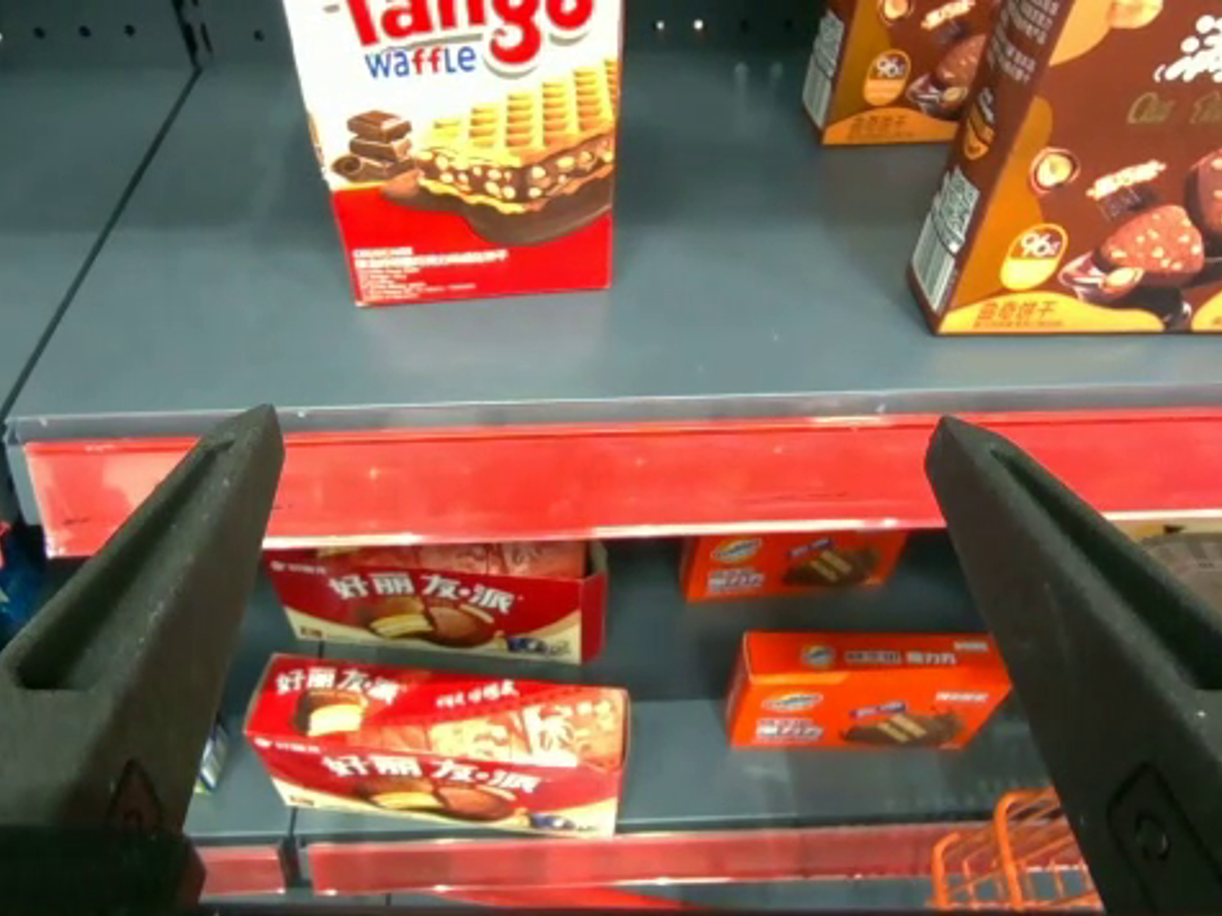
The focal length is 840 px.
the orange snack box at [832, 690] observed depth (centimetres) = 55.9
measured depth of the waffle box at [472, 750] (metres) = 0.500
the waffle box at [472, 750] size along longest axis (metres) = 0.230
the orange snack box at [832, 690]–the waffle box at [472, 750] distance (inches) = 9.6
